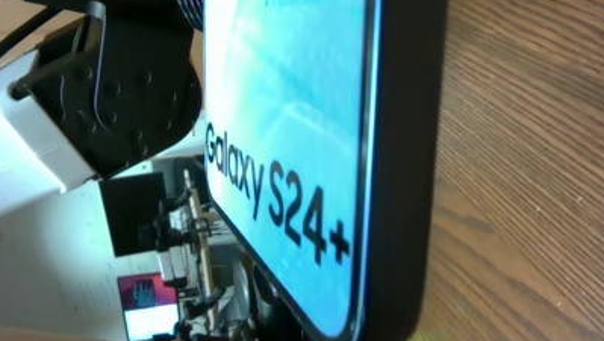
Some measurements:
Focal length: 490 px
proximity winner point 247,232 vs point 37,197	Point 247,232
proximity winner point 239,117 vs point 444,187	Point 239,117
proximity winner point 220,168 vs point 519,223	Point 220,168
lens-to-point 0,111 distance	210 millimetres
